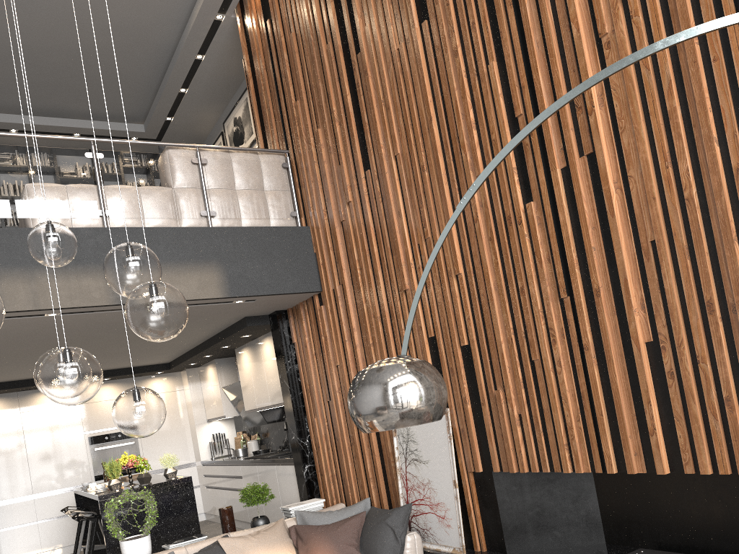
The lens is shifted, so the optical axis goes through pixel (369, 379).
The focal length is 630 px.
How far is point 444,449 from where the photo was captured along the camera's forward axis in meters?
4.39

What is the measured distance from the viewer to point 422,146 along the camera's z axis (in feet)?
13.9

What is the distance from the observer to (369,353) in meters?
5.17

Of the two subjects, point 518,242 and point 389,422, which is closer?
point 389,422

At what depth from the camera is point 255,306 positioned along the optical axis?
5913 millimetres

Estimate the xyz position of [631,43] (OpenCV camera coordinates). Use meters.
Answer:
(1.20, -1.54, 2.89)

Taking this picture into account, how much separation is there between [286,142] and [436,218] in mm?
2400

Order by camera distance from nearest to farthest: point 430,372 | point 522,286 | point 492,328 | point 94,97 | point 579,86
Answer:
point 579,86
point 430,372
point 522,286
point 492,328
point 94,97

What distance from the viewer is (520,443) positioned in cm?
380

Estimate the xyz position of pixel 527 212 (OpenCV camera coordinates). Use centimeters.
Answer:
(88, -93, 351)

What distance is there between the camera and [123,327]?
5.77 meters

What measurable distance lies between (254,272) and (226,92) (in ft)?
12.6

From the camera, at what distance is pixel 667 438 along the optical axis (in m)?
2.99

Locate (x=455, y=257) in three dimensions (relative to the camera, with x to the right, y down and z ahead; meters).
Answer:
(0.55, -0.79, 4.07)

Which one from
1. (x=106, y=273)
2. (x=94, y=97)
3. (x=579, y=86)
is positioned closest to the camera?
(x=579, y=86)

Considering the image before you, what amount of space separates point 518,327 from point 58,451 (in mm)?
7317

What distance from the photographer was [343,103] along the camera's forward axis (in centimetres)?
502

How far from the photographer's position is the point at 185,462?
956 centimetres

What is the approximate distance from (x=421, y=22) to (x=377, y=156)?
925mm

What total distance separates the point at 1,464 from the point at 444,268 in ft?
23.1

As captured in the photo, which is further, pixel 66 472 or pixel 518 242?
pixel 66 472

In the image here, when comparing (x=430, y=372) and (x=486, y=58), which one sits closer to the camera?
(x=430, y=372)

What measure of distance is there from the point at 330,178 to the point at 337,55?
929mm
